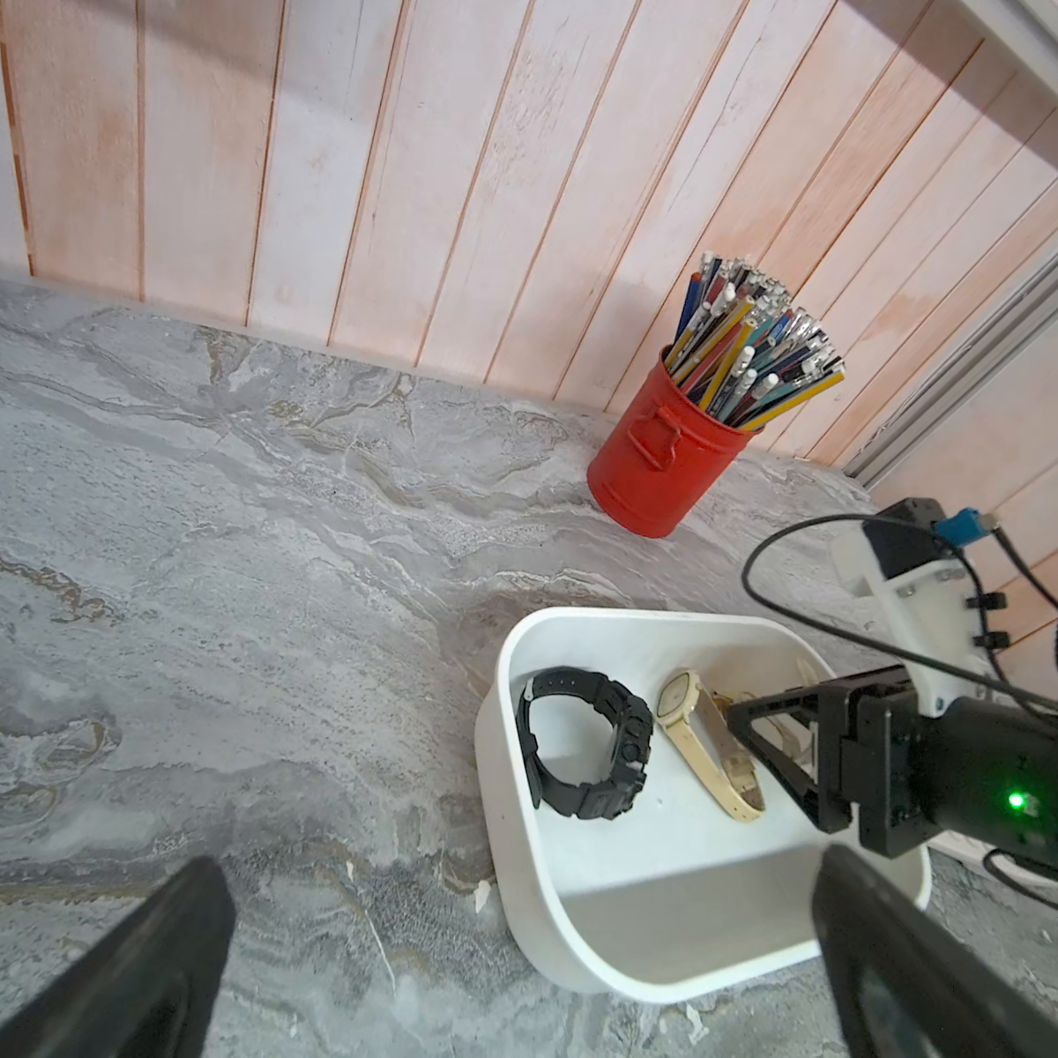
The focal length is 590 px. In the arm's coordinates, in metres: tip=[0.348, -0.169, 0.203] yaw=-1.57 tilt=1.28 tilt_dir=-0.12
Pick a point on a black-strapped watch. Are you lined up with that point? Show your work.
Black-strapped watch: at (603, 799)
Going straight down, the gripper lands at: (315, 1046)
Gap right in the image ≈ 0.111 m
Gap up in the image ≈ 0.091 m
Image right, in the arm's axes = (cos(yaw), sin(yaw)) = (cos(-1.57), sin(-1.57)) = (0.001, -1.000)
Image up, in the arm's axes = (-sin(yaw), cos(yaw)) = (1.000, 0.001)
Move = gap right × image right + gap up × image up = 0.111 × (0.001, -1.000) + 0.091 × (1.000, 0.001) = (0.091, -0.111) m
Goal = tip + move = (0.348, -0.169) + (0.091, -0.111) = (0.439, -0.280) m
Distance to move = √(0.091² + (-0.111)²) = 0.144 m
Lined up (within 0.02 m)? 0.144 ≥ 0.02, so no
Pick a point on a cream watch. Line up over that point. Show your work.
Cream watch: at (726, 777)
Going straight down, the gripper lands at: (315, 1046)
Gap right in the image ≈ 0.215 m
Gap up in the image ≈ 0.131 m
Image right, in the arm's axes = (cos(yaw), sin(yaw)) = (cos(-1.57), sin(-1.57)) = (0.001, -1.000)
Image up, in the arm's axes = (-sin(yaw), cos(yaw)) = (1.000, 0.001)
Move = gap right × image right + gap up × image up = 0.215 × (0.001, -1.000) + 0.131 × (1.000, 0.001) = (0.131, -0.215) m
Goal = tip + move = (0.348, -0.169) + (0.131, -0.215) = (0.479, -0.384) m
Distance to move = √(0.131² + (-0.215)²) = 0.252 m
Lined up already (within 0.02 m)? 0.252 ≥ 0.02, so no
